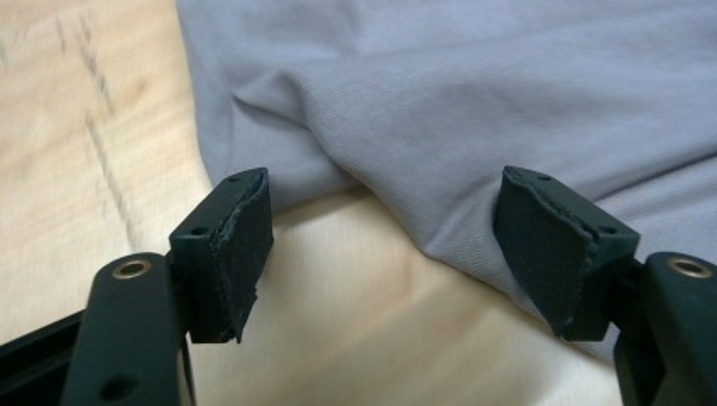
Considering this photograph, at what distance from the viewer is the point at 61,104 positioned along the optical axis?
0.129 m

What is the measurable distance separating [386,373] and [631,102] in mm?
110

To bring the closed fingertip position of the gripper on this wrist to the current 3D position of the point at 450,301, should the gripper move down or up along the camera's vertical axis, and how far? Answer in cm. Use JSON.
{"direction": "down", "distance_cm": 3.2}

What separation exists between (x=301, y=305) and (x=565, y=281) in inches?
2.70

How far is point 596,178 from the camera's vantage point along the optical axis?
101 millimetres

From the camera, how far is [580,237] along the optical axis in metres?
0.072

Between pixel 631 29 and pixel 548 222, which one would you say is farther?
pixel 631 29

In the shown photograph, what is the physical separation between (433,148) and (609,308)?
55 millimetres

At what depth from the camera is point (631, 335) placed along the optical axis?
68 millimetres

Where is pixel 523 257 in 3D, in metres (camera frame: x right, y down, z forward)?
(0.040, 0.013, 0.089)

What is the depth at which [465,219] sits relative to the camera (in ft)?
0.325

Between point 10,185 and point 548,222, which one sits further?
point 10,185

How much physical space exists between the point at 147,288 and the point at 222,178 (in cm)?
4.5

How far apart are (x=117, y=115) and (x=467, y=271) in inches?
4.98

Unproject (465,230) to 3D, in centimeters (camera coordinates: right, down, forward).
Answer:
(2.8, 0.7, 9.8)

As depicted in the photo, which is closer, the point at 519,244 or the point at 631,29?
the point at 519,244

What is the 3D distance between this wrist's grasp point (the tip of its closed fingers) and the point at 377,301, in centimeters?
3.4

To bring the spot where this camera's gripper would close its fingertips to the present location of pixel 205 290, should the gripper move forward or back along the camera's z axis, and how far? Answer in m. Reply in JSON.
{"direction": "back", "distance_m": 0.036}

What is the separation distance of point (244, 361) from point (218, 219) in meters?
0.048

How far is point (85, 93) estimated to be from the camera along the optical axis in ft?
0.429

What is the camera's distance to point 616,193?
0.104 meters

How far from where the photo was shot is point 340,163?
99mm

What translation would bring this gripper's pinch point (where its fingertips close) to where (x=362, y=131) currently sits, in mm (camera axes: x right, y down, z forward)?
(-4, -15, -8)

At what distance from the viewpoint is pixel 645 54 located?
0.125 m

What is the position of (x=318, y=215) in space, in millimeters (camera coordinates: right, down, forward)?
(-11, 3, 102)
